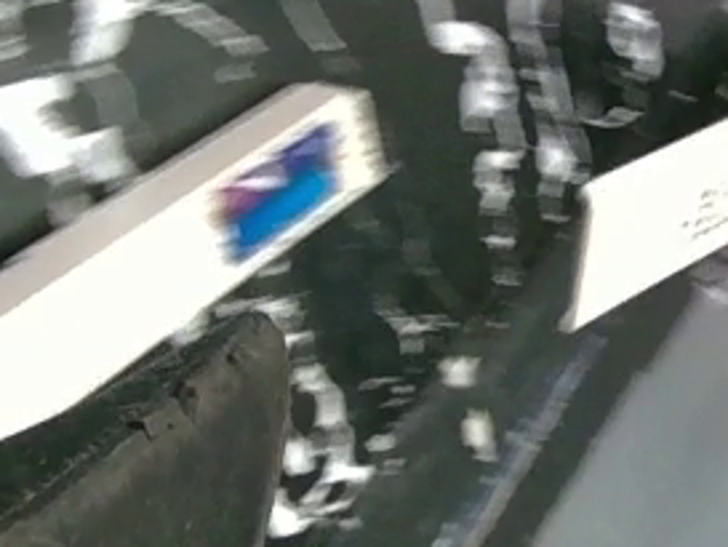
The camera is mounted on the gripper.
### whether point (689, 302) is farther from the viewer than point (49, 404)
True or false?
true

### Is point (356, 342) in excess of 500 mm from the lens? True or false?
false

### How far does the camera sit from point (118, 188) (mm)? A rough figure will do.
305 mm

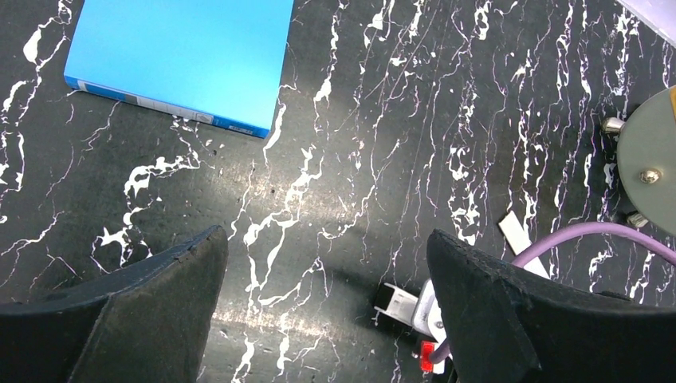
### whether point (267, 344) is farther from the viewer than point (383, 215)
True or false?
false

### Is point (526, 319) in excess of 57 mm from the lens? True or false?
true

### How far does the camera sit from point (473, 287) (mm)? A rough figure will do.
102 mm

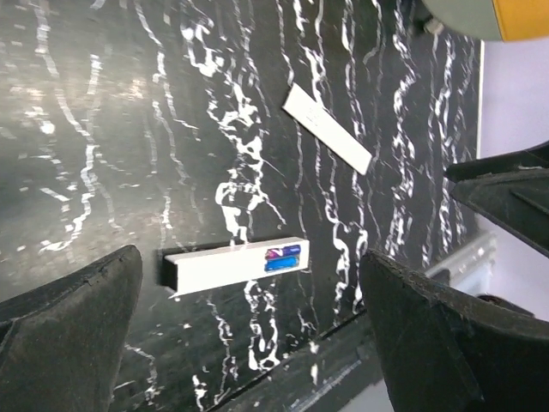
### whether point (237, 244) is farther from the viewer than point (539, 324)
True or false?
true

### Is point (262, 372) in excess of 200 mm from the lens? True or false?
true

### How far does the camera sit from point (494, 108) (mm)? A rough figure will do.
696 mm

